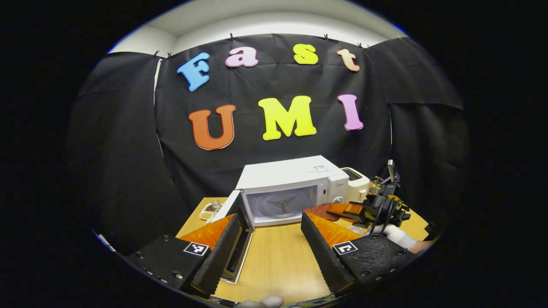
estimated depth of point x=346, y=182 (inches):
16.4
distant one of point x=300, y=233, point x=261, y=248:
point x=300, y=233
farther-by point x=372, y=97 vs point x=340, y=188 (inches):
12.7
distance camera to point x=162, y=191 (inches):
25.6
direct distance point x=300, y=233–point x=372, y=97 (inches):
43.8
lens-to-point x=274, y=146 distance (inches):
32.8
